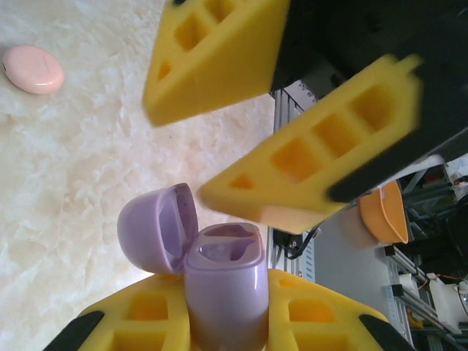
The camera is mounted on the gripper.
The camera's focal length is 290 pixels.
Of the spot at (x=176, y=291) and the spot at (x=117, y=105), the spot at (x=176, y=291) is higher.
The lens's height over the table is 27.9 cm.
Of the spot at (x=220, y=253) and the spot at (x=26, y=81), the spot at (x=220, y=253) is higher.
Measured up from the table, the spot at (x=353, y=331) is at 25.0 cm.
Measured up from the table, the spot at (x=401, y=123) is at 27.0 cm.
